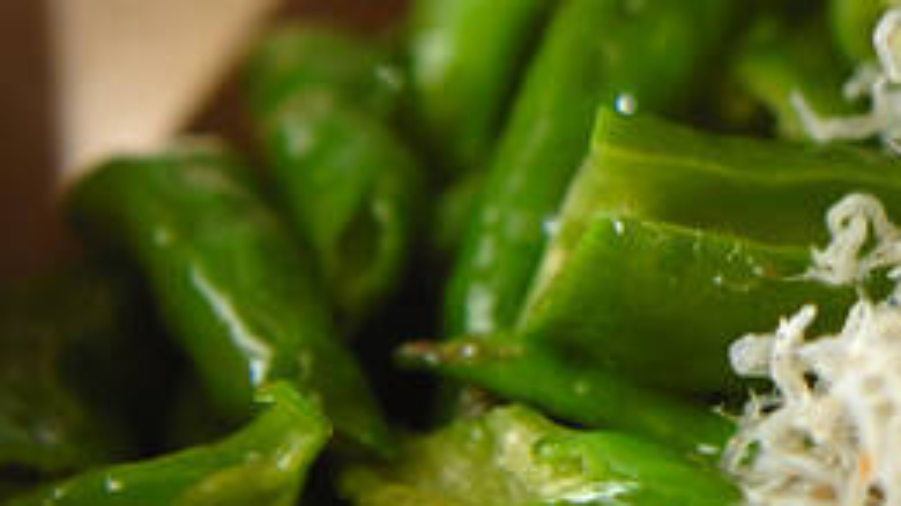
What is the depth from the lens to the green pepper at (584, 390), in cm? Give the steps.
Edges: (414, 342), (724, 448)
Real size across the line of sight ≈ 3.0 cm
Apparent size = sqrt((724 - 414)^2 + (448 - 342)^2) = 328 px
Focal length ≈ 7140 px
Depth = focal length * real size / apparent size = 7140 * 3.0 / 328 = 65.3 cm
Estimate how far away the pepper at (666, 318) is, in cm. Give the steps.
Edges: (549, 274), (834, 330)
Real size across the line of sight ≈ 2.7 cm
Apparent size = sqrt((834 - 549)^2 + (330 - 274)^2) = 290 px
Depth = focal length * real size / apparent size = 7140 * 2.7 / 290 = 66.5 cm
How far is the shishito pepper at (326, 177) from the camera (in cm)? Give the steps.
Edges: (272, 30), (394, 299)
Real size across the line of sight ≈ 2.9 cm
Apparent size = sqrt((394 - 272)^2 + (299 - 30)^2) = 295 px
Depth = focal length * real size / apparent size = 7140 * 2.9 / 295 = 70.2 cm
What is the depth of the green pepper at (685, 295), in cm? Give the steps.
Edges: (550, 270), (834, 328)
Real size across the line of sight ≈ 2.7 cm
Apparent size = sqrt((834 - 550)^2 + (328 - 270)^2) = 290 px
Depth = focal length * real size / apparent size = 7140 * 2.7 / 290 = 66.5 cm
